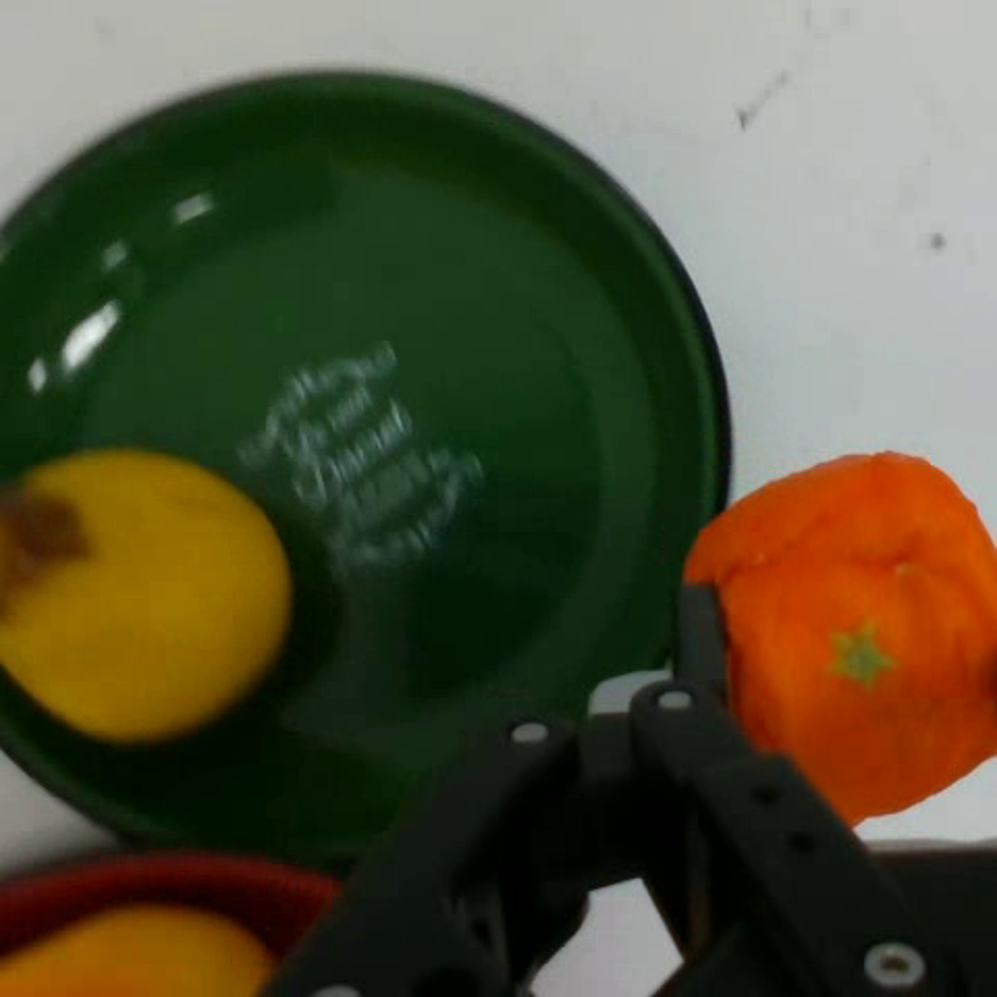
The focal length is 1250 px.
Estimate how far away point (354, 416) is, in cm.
38.3
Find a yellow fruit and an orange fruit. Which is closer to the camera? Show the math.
Yellow fruit: pixel (138, 593), depth ≈ 30.6 cm
Orange fruit: pixel (871, 624), depth ≈ 18.0 cm
Depths: 18.0 < 30.6
Answer: orange fruit
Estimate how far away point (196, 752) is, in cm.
35.8
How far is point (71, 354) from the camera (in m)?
0.382
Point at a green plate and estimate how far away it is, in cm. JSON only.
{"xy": [520, 310], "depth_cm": 38.7}
